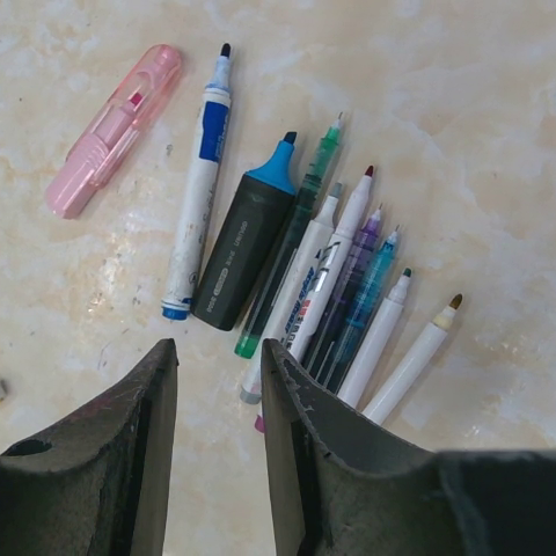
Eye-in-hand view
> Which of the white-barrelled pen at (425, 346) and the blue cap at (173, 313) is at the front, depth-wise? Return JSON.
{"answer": "white-barrelled pen"}
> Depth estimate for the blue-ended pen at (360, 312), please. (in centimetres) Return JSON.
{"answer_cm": 22.4}
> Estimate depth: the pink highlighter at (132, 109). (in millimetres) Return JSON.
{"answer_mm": 264}
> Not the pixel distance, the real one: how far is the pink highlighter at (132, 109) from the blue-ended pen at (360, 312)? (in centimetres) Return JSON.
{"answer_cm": 15.7}
